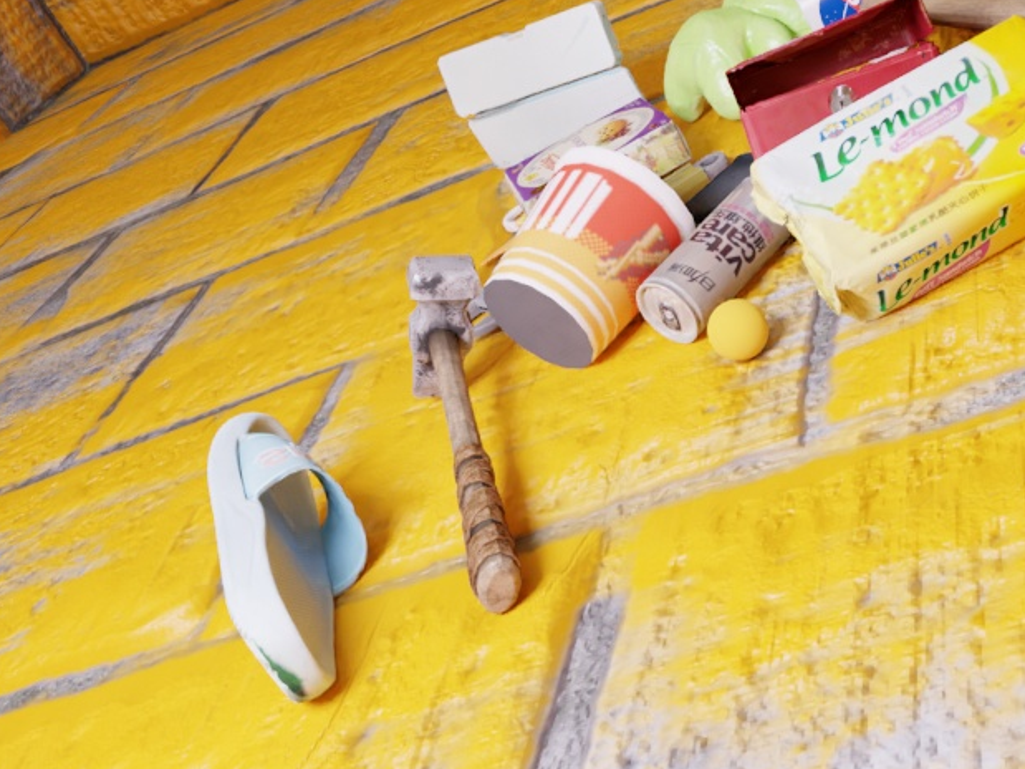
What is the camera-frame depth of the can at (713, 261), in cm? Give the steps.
Edges: (764, 214), (654, 329)
Actual size parallel to the image plane ~ 11.3 cm
Size in the image = sqrt((764 - 654)**2 + (329 - 214)**2) = 159 px
Focal length ~ 1520 px
Depth = focal length * actual size / size in the image = 1520 * 11.3 / 159 = 108.0 cm
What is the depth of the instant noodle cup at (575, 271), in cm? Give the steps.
Edges: (647, 167), (526, 349)
Actual size parallel to the image plane ~ 16.0 cm
Size in the image = sqrt((647 - 526)**2 + (349 - 167)**2) = 219 px
Depth = focal length * actual size / size in the image = 1520 * 16.0 / 219 = 111.1 cm
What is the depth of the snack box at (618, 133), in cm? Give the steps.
Edges: (519, 200), (673, 121)
Actual size parallel to the image plane ~ 15.2 cm
Size in the image = sqrt((673 - 519)**2 + (200 - 121)**2) = 173 px
Depth = focal length * actual size / size in the image = 1520 * 15.2 / 173 = 133.5 cm
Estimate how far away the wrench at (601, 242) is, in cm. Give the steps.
Edges: (647, 168), (525, 350)
Actual size parallel to the image plane ~ 18.1 cm
Size in the image = sqrt((647 - 525)**2 + (350 - 168)**2) = 219 px
Depth = focal length * actual size / size in the image = 1520 * 18.1 / 219 = 125.6 cm
